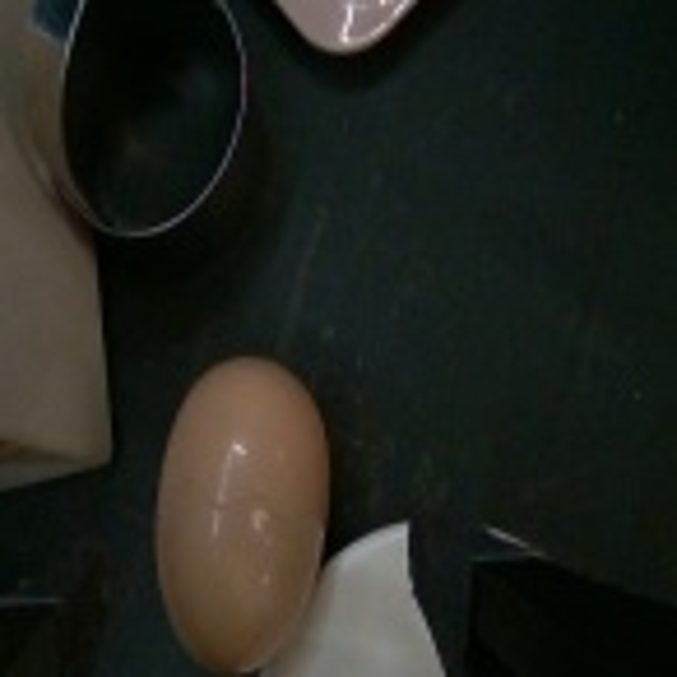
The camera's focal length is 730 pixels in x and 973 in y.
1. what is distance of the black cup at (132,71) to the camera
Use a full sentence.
The black cup at (132,71) appears at a camera distance of 0.251 m.
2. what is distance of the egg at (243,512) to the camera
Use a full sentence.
The egg at (243,512) appears at a camera distance of 0.179 m.
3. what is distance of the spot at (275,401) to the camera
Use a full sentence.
The spot at (275,401) appears at a camera distance of 0.191 m.
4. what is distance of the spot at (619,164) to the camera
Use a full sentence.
The spot at (619,164) appears at a camera distance of 0.231 m.
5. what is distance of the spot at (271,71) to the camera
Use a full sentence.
The spot at (271,71) appears at a camera distance of 0.251 m.
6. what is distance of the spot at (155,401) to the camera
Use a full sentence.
The spot at (155,401) appears at a camera distance of 0.233 m.
